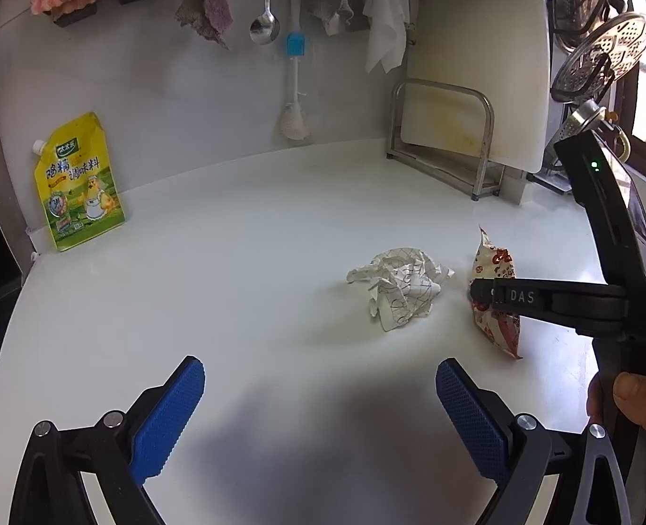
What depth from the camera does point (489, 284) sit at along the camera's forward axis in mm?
185

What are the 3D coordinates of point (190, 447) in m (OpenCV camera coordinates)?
(-0.077, 0.106, 0.129)

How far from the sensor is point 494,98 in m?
0.31

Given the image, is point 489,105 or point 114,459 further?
point 489,105

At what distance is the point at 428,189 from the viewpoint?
42.5 cm

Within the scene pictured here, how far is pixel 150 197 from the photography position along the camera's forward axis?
1.211 ft

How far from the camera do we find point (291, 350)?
0.19 metres

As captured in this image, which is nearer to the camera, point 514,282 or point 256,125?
point 514,282

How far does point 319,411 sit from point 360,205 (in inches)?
10.72

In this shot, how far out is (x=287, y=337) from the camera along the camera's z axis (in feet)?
0.66

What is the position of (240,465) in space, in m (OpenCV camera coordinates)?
(-0.045, 0.109, 0.124)

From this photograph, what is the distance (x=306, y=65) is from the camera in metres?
0.39

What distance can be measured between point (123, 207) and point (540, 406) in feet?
1.71

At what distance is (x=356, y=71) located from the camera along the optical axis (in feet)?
1.40

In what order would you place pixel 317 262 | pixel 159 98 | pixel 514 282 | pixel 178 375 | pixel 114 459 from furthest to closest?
1. pixel 159 98
2. pixel 317 262
3. pixel 514 282
4. pixel 178 375
5. pixel 114 459

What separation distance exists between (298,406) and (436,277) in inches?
4.87

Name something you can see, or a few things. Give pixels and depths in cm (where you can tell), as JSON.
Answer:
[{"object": "white cutting board", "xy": [476, 56], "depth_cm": 31.4}, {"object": "metal rack", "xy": [442, 141], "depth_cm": 42.4}, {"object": "yellow seasoning pouch", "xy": [76, 184]}, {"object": "spoon", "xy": [266, 17]}]

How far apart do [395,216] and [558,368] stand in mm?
252
